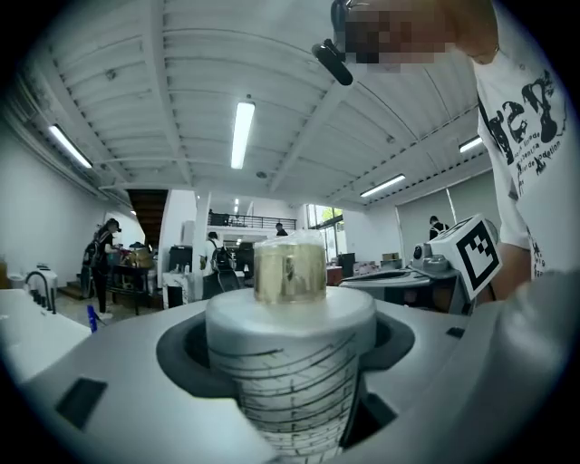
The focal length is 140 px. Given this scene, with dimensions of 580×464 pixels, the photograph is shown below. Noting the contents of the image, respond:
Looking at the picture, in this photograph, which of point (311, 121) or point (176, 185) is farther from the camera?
point (176, 185)

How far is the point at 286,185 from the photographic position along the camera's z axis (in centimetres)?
352.7

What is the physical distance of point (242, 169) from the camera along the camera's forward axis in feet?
9.141

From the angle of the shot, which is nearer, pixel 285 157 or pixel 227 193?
pixel 285 157

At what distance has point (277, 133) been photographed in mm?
1907

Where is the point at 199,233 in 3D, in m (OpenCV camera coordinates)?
(-2.007, 0.052, 2.732)

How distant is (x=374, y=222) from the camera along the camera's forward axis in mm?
5260

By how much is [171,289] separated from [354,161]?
4324mm

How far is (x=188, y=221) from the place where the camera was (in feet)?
12.324

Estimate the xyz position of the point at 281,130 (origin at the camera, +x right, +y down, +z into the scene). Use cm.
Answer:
(-13.4, -156.7, 184.0)

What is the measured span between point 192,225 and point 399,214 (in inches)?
286.92

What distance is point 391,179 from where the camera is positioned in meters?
2.953

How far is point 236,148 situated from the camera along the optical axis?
5.896ft

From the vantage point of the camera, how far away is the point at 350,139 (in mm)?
1967

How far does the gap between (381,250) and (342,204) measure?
2.529m

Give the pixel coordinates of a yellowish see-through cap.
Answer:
(288, 267)

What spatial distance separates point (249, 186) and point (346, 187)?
8.713 ft

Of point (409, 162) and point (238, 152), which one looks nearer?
point (238, 152)
